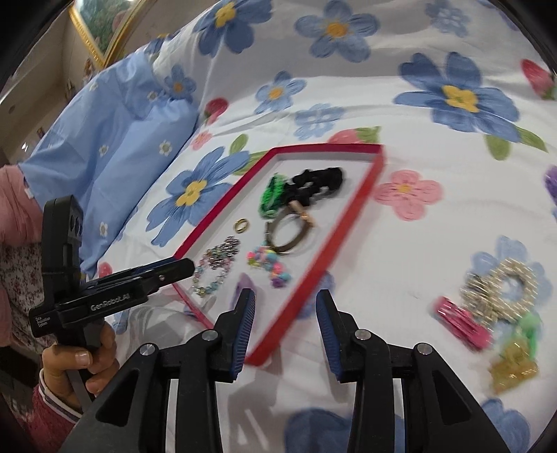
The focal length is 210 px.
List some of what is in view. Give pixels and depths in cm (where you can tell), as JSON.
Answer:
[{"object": "gold clip", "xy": [511, 366]}, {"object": "pearl scrunchie", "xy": [505, 292]}, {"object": "pink clip", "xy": [459, 320]}, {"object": "blue pillow", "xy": [115, 146], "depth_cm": 54.8}]

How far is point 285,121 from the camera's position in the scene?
1.384 ft

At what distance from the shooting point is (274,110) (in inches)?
17.30

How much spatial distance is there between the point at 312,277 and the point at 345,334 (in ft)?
0.327

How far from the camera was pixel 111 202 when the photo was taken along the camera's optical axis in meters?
0.478

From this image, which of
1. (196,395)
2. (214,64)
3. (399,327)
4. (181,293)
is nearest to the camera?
(196,395)

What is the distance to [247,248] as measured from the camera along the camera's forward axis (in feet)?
0.879

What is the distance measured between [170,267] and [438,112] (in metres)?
0.447

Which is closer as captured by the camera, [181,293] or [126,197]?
[181,293]

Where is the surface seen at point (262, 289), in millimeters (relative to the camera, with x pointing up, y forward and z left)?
(-52, 216, 21)

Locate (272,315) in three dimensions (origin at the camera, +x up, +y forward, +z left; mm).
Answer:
(-72, 191, 10)

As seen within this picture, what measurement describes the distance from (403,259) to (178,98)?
0.850 m

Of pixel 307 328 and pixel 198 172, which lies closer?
pixel 307 328

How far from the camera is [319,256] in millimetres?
179

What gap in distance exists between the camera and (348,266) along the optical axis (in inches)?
7.48

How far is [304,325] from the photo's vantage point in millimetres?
170

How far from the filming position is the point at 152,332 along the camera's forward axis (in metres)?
0.184

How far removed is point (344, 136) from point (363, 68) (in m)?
0.213
